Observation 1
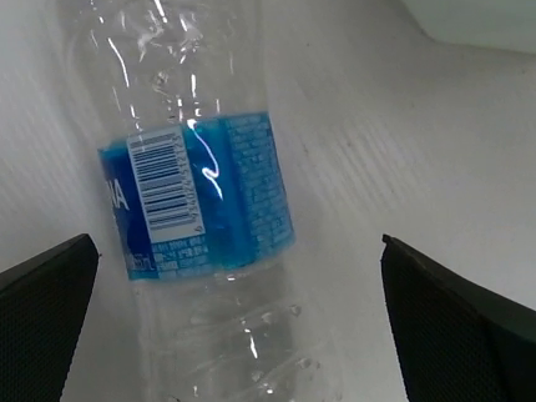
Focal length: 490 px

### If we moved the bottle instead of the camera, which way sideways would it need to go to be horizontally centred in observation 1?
Right.

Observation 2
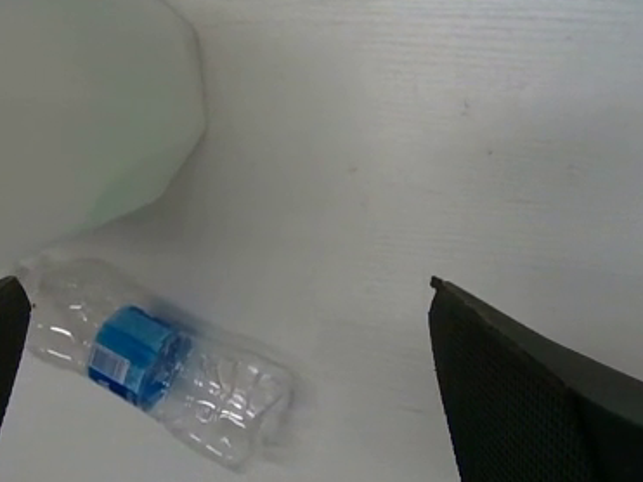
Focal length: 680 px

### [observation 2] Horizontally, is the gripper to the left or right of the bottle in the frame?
Right.

